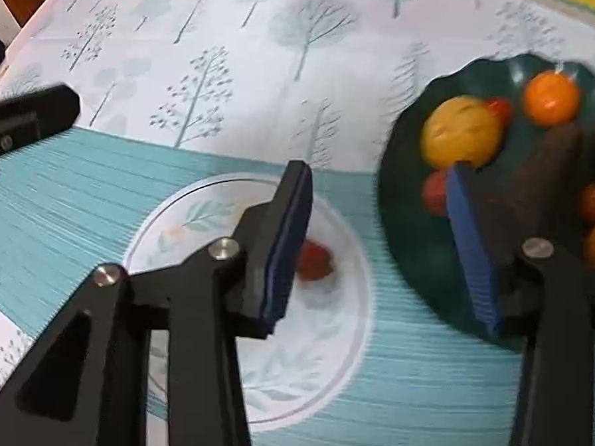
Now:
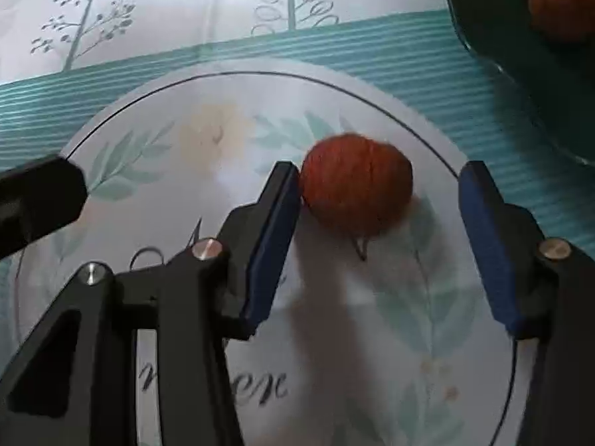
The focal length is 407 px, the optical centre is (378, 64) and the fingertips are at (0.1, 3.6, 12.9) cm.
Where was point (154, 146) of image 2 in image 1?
[224, 210]
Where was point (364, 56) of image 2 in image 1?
[339, 195]
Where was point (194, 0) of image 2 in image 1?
[258, 127]
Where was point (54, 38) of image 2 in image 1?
[168, 120]
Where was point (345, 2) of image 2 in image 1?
[339, 158]
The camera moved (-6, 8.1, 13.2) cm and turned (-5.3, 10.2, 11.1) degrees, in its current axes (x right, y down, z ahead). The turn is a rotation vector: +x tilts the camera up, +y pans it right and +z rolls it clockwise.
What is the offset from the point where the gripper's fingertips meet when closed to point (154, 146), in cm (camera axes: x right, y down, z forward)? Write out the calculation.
In image 1: (224, 210)
Lens distortion: too large to triangulate
Depth ≈ 13.8 cm
Right of the camera ≈ -8.7 cm
Down from the camera ≈ 3.2 cm
From the fingertips = (right, down, depth) - fingertips = (-8.7, 3.2, 13.8) - (0.1, 3.6, 12.9) = (-8.8, -0.4, 0.9) cm
Between the fingers? no
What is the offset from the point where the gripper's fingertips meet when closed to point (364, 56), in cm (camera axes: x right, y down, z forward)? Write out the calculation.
In image 1: (339, 195)
Lens distortion: too large to triangulate
Depth ≈ 15.8 cm
Right of the camera = (x - centre x) × depth / focal length = (364 - 378) × 15.8 / 407 = -0.5 cm
Down from the camera = (y - centre y) × depth / focal length = (56 - 64) × 15.8 / 407 = -0.3 cm
From the fingertips = (right, down, depth) - fingertips = (-0.5, -0.3, 15.8) - (0.1, 3.6, 12.9) = (-0.6, -3.9, 2.9) cm
Between the fingers? no
